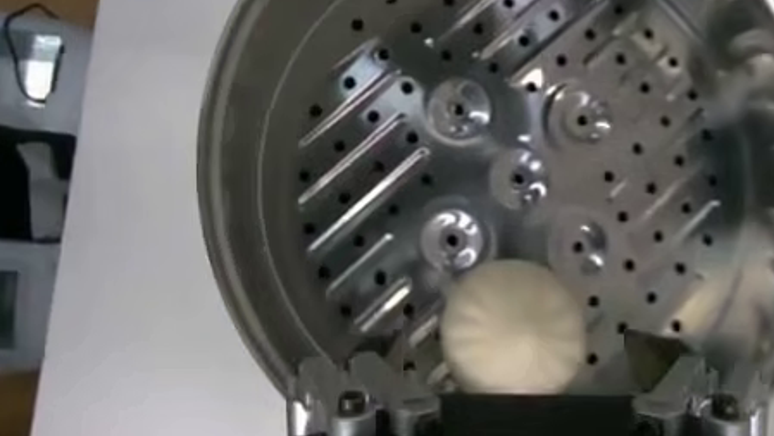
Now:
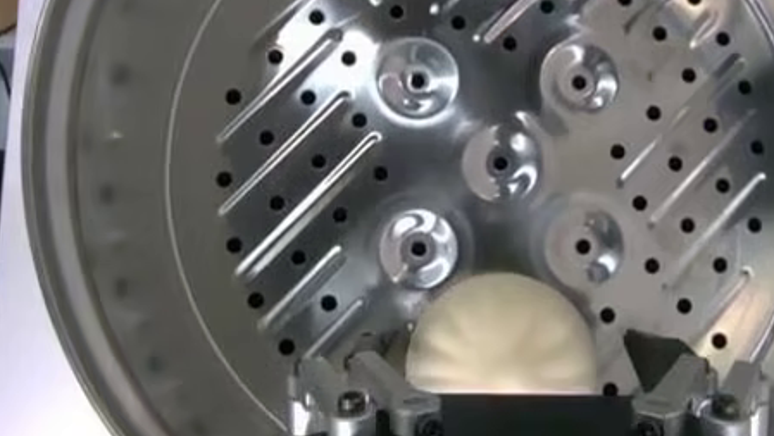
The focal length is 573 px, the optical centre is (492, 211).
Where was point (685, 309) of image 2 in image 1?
[651, 300]
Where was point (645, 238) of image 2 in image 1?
[625, 244]
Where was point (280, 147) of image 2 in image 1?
[349, 153]
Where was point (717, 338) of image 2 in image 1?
[675, 324]
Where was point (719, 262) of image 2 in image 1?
[680, 266]
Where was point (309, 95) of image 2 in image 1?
[374, 115]
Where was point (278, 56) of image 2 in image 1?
[352, 81]
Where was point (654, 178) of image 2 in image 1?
[634, 198]
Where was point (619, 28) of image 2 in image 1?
[615, 81]
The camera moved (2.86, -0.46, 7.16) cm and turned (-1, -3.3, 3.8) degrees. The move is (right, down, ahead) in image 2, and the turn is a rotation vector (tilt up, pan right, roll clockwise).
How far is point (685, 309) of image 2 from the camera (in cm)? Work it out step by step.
In image 1: (651, 300)
Lens distortion: small
Corrected for the turn = (651, 300) rotated by (1, 3.3, -3.8) degrees = (692, 279)
Parallax in y = 279 - 309 = -30 px
Pixels from centre = 279 - 211 = 68 px
Depth = (focal length × move down - pixels from centre × move ahead) / parallax = (573 × (-0.46) - 68 × 7.16) / (-30) = (-263.58 - 486.88) / (-30) = -750.46 / (-30) = 25.0 cm
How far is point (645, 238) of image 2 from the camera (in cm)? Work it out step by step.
In image 1: (625, 244)
Lens distortion: small
Corrected for the turn = (625, 244) rotated by (1, 3.3, -3.8) degrees = (662, 224)
Parallax in x = 662 - 645 = 17 px
Pixels from centre = 662 - 492 = 170 px
Depth = (focal length × move right - pixels from centre × move ahead) / parallax = (573 × 2.86 - 170 × 7.16) / 17 = (1638.78 - 1217.2) / 17 = 421.58 / 17 = 24.8 cm
